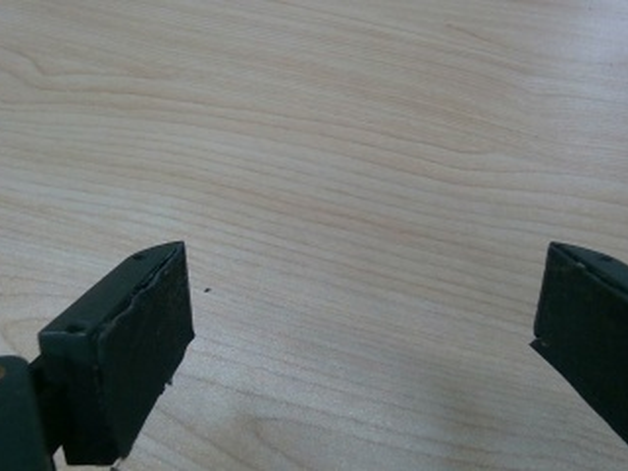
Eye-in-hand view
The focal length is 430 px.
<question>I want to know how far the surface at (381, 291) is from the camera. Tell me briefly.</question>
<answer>Approximately 142 mm.</answer>
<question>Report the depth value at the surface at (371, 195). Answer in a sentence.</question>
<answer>The surface at (371, 195) sits about 165 mm away.</answer>
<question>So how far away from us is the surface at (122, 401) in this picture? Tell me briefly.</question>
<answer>Approximately 69 mm.</answer>
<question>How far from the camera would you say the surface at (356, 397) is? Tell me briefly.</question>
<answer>123 mm from the camera.</answer>
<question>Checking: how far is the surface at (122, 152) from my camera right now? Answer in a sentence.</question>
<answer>The depth is 184 mm.</answer>
